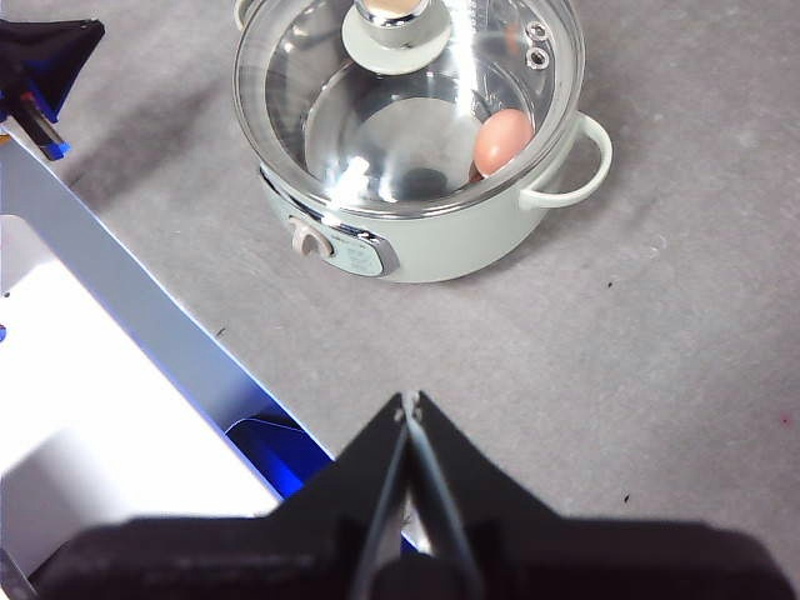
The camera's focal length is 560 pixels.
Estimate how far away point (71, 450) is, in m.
0.45
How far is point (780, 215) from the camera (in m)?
0.47
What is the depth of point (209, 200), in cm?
53.0
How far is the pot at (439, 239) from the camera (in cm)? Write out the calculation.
Actual span ≈ 24.5 cm
Opposite edges: (249, 141), (610, 141)
Apparent span = 610 - 249 = 361 px
Distance = focal length * actual span / apparent span = 560 * 24.5 / 361 = 38.0 cm
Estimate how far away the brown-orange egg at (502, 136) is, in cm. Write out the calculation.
Actual span ≈ 5.7 cm
Opposite edges: (474, 165), (527, 112)
Apparent span = sqrt((527 - 474)^2 + (165 - 112)^2) = 75 px
Distance = focal length * actual span / apparent span = 560 * 5.7 / 75 = 42.6 cm
